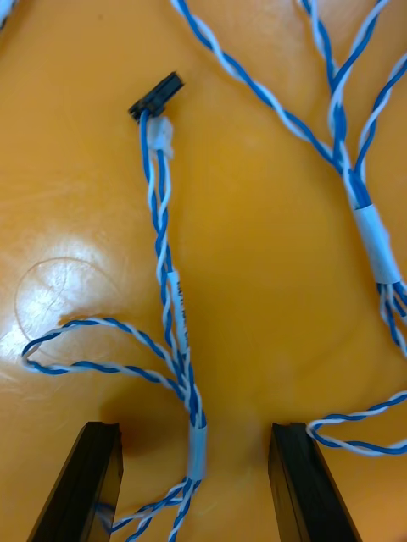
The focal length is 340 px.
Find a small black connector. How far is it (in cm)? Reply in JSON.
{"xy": [156, 102], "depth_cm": 6.5}
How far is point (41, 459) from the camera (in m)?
0.109
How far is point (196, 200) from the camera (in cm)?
8.1
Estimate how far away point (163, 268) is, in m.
0.083
